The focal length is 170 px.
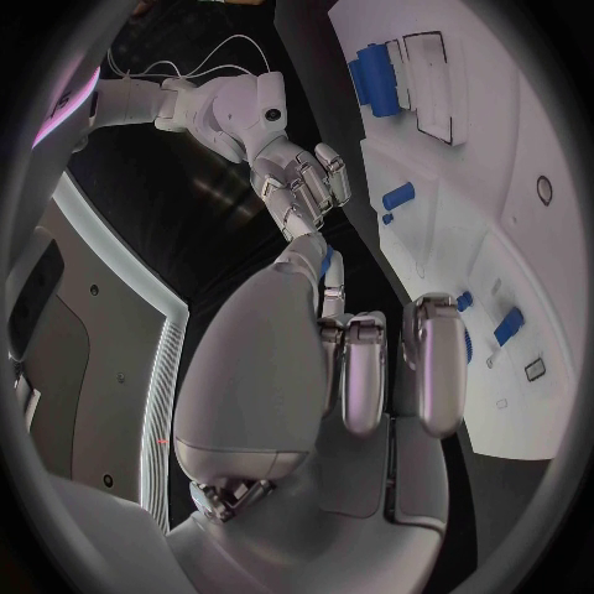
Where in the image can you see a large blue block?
(376, 81)

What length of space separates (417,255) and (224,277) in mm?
1418

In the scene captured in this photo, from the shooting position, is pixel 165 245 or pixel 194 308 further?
pixel 194 308

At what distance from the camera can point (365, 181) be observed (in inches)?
11.80

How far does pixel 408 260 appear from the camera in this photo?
242 millimetres

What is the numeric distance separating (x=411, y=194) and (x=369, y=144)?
10.4 cm

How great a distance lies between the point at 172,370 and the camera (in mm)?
1039

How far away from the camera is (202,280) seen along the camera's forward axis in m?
1.30

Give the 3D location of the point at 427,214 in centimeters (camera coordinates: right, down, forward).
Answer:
(13.9, -7.2, 14.0)

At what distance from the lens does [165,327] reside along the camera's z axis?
113.2 centimetres

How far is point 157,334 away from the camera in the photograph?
1063 millimetres

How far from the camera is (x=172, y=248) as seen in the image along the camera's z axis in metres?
0.98

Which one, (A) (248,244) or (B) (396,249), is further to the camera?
(A) (248,244)

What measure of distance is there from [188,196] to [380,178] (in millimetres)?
1027

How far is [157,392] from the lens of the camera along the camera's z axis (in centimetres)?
91.7

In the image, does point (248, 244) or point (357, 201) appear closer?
point (357, 201)

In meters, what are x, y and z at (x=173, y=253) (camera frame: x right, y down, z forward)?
(-0.916, -0.264, 1.018)

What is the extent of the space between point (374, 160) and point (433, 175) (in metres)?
0.11
